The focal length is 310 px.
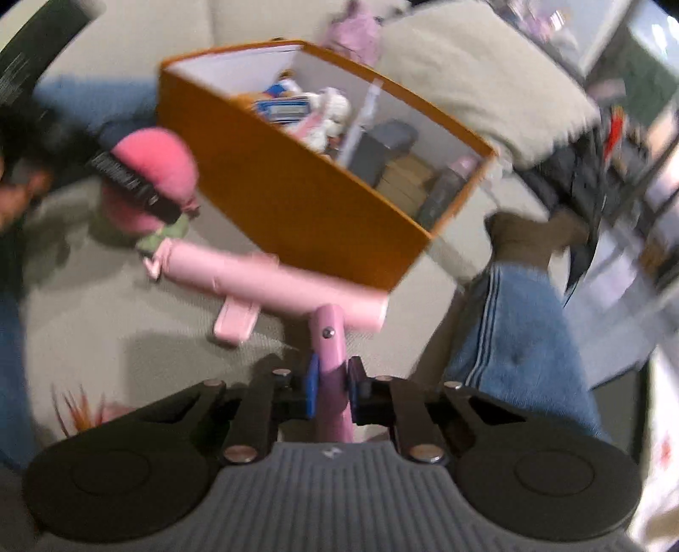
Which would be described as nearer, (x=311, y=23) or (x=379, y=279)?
(x=379, y=279)

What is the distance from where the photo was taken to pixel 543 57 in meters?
0.448

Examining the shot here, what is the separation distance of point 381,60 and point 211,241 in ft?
1.641

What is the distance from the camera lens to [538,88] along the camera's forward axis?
17.34 inches

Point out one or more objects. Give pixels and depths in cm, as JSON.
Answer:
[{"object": "pink tube", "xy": [276, 280], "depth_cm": 22.2}, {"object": "pale cushion", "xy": [119, 323], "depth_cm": 21.2}, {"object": "flat pink case", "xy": [333, 361], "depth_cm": 13.8}]

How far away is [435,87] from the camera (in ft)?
1.539

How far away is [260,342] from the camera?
23.9cm

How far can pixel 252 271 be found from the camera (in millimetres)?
223

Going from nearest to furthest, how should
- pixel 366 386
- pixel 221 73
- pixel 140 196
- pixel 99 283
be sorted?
pixel 366 386
pixel 140 196
pixel 99 283
pixel 221 73

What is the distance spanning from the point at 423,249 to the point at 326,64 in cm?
31.9

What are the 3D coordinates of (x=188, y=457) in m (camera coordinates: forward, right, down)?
(0.050, -0.029, 0.033)

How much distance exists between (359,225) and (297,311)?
74mm

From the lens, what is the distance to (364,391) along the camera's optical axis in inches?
3.86

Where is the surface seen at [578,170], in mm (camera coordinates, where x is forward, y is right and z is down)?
(504, 525, -248)

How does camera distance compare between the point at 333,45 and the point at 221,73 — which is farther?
the point at 333,45

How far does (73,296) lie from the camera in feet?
0.681

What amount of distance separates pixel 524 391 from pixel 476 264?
9.65 inches

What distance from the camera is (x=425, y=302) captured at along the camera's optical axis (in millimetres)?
306
